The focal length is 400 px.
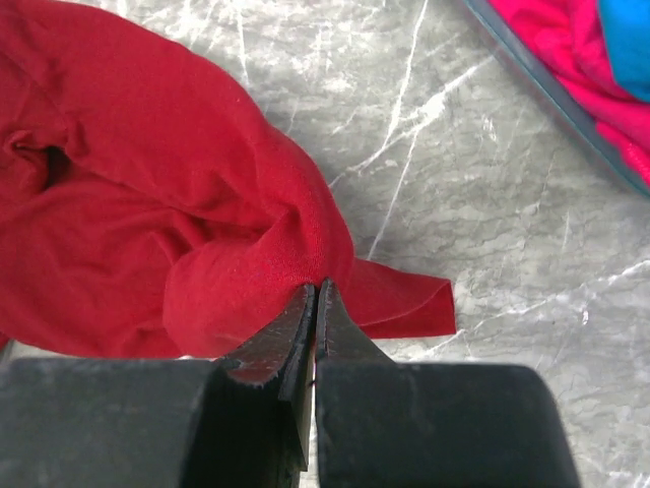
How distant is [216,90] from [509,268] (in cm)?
25.7

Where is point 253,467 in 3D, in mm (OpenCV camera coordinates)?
(-11, 30, 53)

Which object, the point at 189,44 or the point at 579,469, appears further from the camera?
the point at 189,44

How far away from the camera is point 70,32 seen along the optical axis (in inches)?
13.51

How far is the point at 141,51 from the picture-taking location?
0.334 m

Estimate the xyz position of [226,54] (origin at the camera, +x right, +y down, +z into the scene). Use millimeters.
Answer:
(-88, -156, 330)

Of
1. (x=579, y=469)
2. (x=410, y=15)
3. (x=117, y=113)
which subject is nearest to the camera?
(x=579, y=469)

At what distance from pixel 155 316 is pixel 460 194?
10.16 inches

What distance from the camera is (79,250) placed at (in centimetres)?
33.4

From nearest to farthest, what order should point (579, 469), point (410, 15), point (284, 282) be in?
point (284, 282), point (579, 469), point (410, 15)

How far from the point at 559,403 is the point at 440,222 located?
0.495ft

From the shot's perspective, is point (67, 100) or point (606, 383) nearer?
point (606, 383)

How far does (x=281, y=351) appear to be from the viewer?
0.273 feet

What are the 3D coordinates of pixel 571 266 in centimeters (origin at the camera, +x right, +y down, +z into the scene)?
(16.8, 1.7, 28.0)

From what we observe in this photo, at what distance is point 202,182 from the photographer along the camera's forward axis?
30.7cm

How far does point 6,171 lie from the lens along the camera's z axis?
336 mm

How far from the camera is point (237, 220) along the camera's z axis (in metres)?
0.309

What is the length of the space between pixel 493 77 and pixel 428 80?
4.7 cm

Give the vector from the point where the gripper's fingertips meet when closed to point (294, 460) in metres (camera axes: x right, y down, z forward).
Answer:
(-0.002, 0.023, -0.073)

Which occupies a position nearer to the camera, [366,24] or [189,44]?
[366,24]

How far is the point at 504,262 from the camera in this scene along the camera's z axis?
0.941 feet

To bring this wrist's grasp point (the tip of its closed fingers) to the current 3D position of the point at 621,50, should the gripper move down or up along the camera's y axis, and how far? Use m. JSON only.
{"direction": "up", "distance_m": 0.102}

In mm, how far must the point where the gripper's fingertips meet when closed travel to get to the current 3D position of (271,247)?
33

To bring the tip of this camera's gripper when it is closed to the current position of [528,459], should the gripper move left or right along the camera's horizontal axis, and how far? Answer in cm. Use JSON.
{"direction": "right", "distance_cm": 2.0}

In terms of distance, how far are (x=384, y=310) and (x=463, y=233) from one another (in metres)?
0.099

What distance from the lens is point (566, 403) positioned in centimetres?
27.5
